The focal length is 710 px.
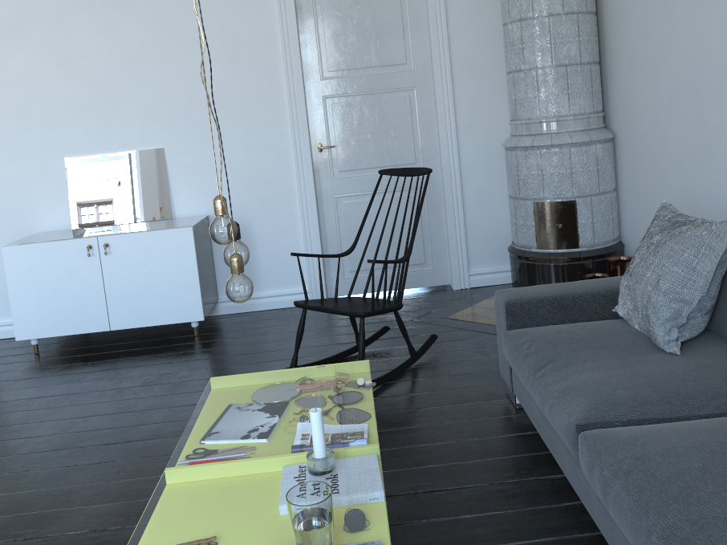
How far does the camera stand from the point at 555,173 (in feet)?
14.4

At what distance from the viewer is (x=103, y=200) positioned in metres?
4.96

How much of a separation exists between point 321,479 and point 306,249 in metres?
5.81

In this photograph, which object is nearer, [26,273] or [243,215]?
[26,273]

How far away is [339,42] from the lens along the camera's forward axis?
4.86 m

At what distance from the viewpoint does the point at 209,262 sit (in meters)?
9.47

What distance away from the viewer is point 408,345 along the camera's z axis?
12.3 ft

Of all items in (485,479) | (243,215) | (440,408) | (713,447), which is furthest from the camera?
(243,215)

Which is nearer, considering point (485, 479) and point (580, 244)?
point (485, 479)

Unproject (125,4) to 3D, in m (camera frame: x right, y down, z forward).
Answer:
(-1.65, -1.84, 4.71)

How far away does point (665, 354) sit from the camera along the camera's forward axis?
2.53 m

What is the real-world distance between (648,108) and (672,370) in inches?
83.1

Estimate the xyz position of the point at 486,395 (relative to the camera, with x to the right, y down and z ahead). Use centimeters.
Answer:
(56, 55, 331)

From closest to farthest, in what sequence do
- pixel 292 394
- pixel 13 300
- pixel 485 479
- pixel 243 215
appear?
pixel 485 479 → pixel 13 300 → pixel 243 215 → pixel 292 394

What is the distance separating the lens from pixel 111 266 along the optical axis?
453 centimetres

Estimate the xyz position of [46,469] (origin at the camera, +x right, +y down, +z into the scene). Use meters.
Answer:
(-1.31, 0.81, 3.06)

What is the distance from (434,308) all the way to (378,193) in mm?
950

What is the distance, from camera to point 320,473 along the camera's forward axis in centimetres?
191

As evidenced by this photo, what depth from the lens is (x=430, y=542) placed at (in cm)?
229

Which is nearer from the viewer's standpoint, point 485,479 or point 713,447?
point 713,447

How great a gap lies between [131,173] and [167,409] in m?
2.05

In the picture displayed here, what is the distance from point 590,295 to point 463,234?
212 centimetres

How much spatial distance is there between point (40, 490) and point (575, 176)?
130 inches
